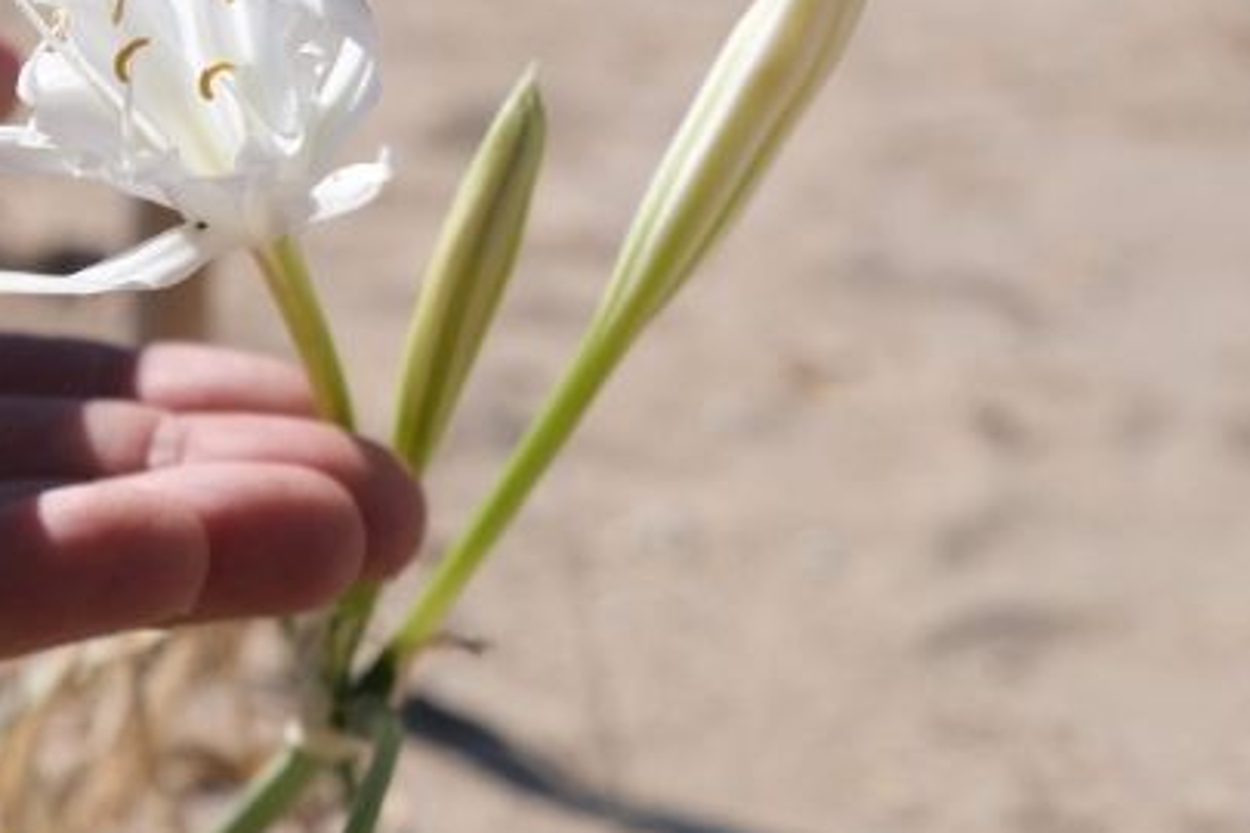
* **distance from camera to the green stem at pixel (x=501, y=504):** 15.0 inches
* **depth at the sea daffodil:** 14.6 inches
